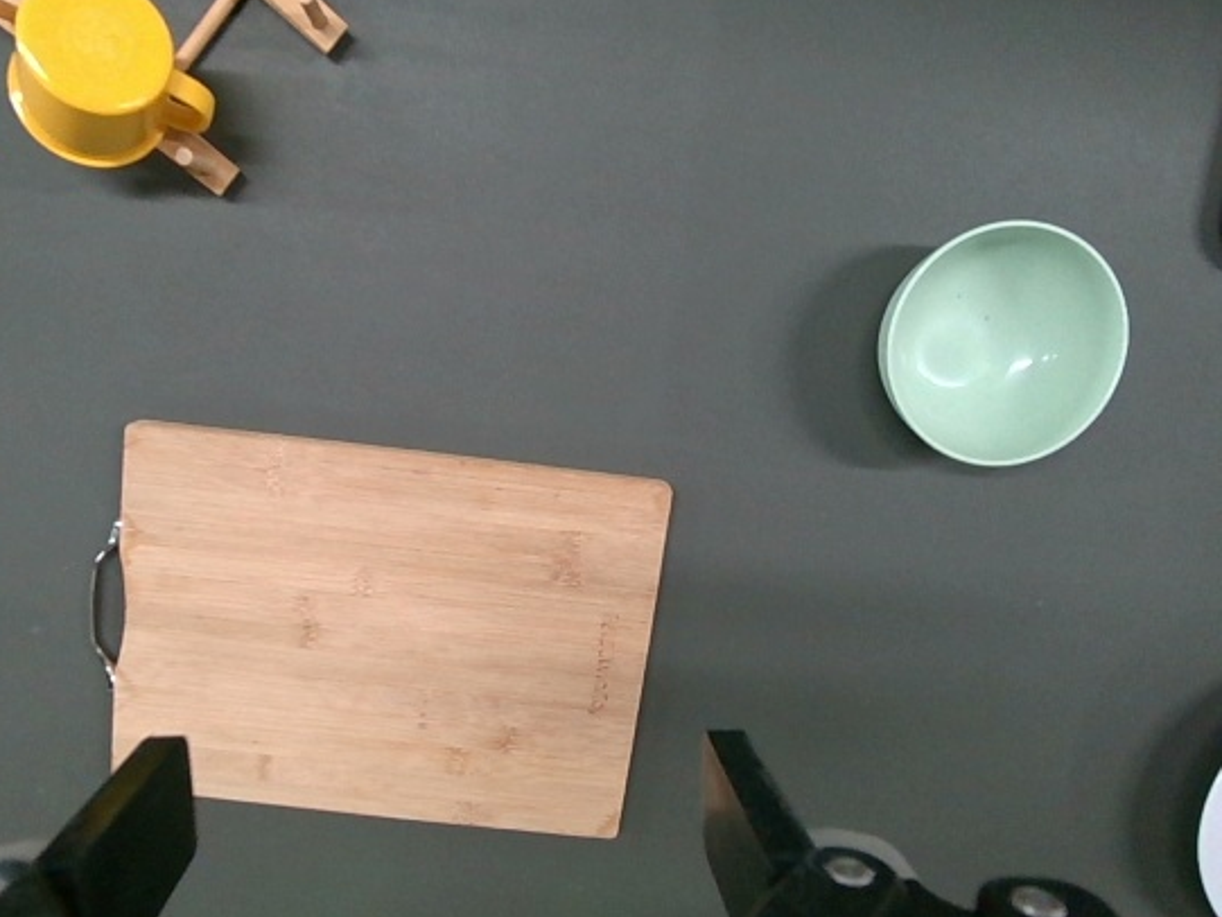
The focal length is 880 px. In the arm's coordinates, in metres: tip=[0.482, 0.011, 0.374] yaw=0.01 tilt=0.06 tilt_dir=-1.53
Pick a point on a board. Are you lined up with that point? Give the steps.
Board: pixel (376, 617)
Spot straight below the gripper: (488, 475)
Error right in the image ≈ -0.072 m
Error up in the image ≈ -0.088 m
Image right, in the arm's axes = (cos(yaw), sin(yaw)) = (cos(0.01), sin(0.01)) = (1.000, 0.010)
Image up, in the arm's axes = (-sin(yaw), cos(yaw)) = (-0.010, 1.000)
Move = error right · image right + error up · image up = -0.072 · (1.000, 0.010) + (-0.088) · (-0.010, 1.000) = (-0.071, -0.089) m
Target = tip + move = (0.482, 0.011) + (-0.071, -0.089) = (0.411, -0.078) m
Distance to move = √((-0.071)² + (-0.089)²) = 0.114 m
Lined up (within 0.02 m)? 0.114 ≥ 0.02, so no
